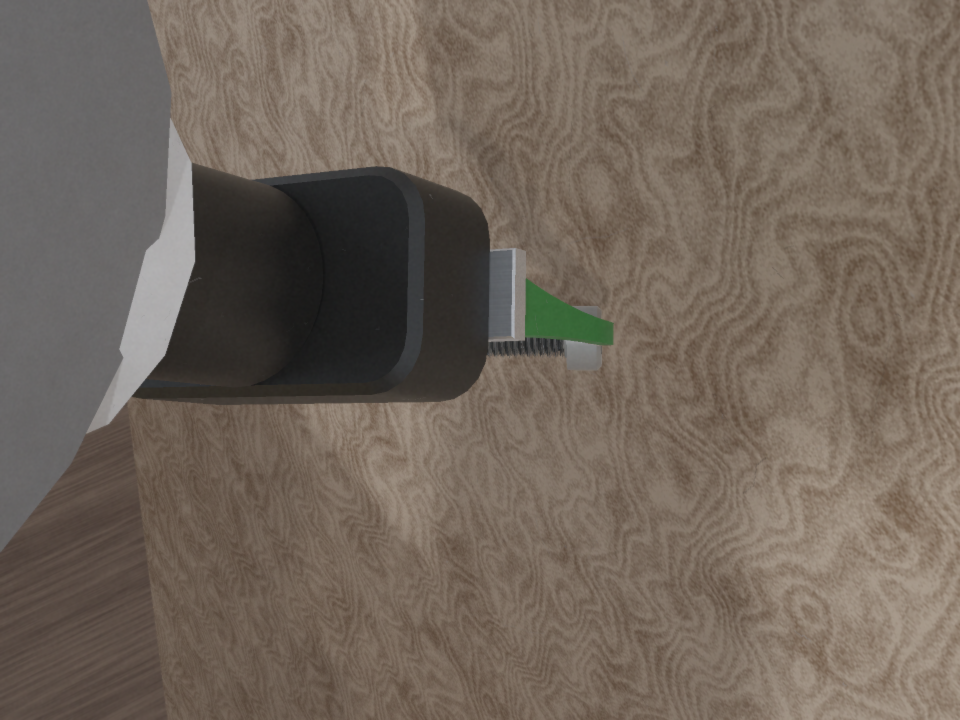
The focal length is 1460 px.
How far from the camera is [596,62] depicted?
0.438 meters

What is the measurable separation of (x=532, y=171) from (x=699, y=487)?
0.118 metres

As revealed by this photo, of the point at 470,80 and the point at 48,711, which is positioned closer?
the point at 470,80

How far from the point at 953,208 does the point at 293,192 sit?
6.10 inches

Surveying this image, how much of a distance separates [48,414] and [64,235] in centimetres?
3.0

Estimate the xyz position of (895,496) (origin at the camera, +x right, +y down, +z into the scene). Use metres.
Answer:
(0.114, 0.037, 0.400)

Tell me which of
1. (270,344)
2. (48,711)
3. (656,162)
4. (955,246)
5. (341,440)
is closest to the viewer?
(270,344)

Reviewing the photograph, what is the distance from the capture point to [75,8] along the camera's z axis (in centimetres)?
19.2

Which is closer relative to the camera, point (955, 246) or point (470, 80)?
point (955, 246)

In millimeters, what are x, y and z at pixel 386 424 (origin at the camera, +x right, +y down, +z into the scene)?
(-43, 30, 670)

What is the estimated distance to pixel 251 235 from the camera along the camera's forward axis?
0.285 m

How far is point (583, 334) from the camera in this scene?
0.388 metres

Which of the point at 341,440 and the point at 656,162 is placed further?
the point at 341,440

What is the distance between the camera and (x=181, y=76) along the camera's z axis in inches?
28.26

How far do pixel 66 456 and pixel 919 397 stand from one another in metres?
0.231

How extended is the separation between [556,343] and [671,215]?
5.5 cm

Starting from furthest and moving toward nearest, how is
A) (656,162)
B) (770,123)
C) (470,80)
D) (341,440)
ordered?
(341,440)
(470,80)
(656,162)
(770,123)

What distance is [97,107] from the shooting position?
8.11 inches

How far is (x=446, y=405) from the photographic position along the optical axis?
2.004ft

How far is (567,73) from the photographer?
452mm

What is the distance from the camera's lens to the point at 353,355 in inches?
11.90

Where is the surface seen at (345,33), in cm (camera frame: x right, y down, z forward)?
(-5.2, -12.5, 56.2)
